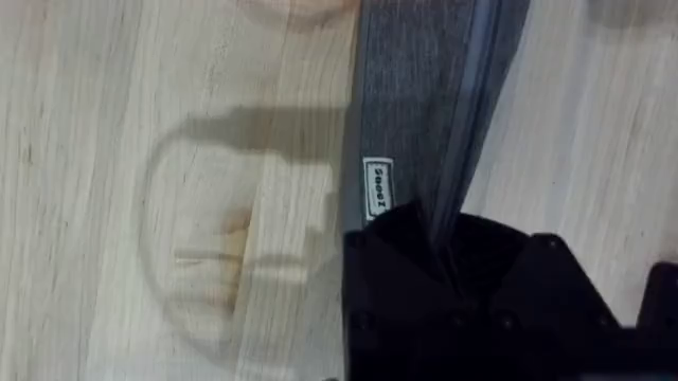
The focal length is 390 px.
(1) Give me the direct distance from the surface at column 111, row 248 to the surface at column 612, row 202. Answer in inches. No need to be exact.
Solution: 14
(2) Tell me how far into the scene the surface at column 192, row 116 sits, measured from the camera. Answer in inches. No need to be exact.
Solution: 10
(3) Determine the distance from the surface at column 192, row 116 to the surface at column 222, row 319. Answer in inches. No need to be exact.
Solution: 5
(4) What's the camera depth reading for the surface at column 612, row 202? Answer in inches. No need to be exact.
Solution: 11
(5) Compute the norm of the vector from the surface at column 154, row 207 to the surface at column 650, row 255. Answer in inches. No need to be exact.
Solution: 14
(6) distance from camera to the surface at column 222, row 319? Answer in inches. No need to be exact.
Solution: 10
